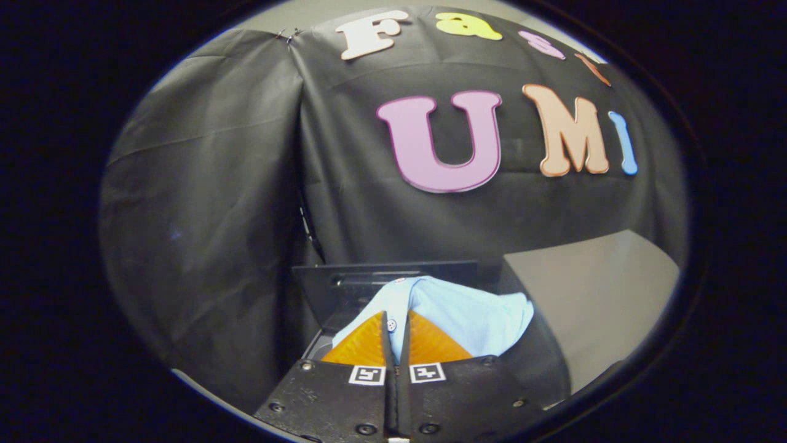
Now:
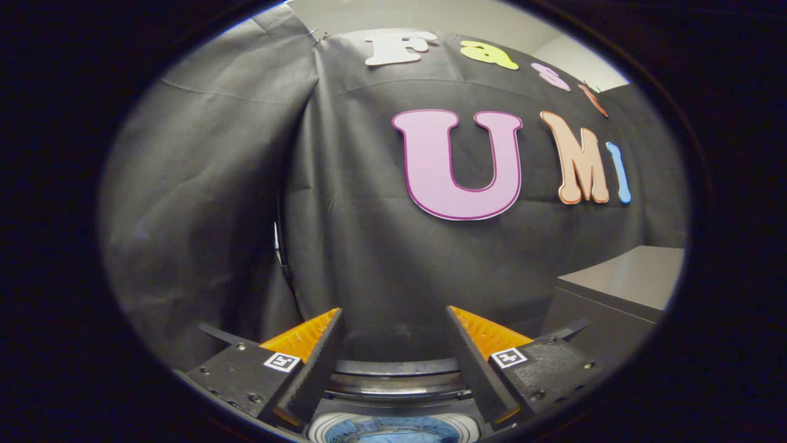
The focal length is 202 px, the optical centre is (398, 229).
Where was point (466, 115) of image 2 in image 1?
[444, 99]
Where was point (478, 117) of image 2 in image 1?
[455, 99]
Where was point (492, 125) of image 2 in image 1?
[469, 106]
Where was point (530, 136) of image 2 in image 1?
[512, 111]
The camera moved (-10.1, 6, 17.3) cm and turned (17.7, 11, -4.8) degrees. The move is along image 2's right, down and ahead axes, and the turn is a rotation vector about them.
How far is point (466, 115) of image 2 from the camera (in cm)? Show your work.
In image 1: (444, 99)
Lens distortion: too large to triangulate
Estimated depth ~ 40.6 cm
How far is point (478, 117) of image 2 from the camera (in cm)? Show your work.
In image 1: (455, 99)
Lens distortion: too large to triangulate
Estimated depth ~ 38.9 cm
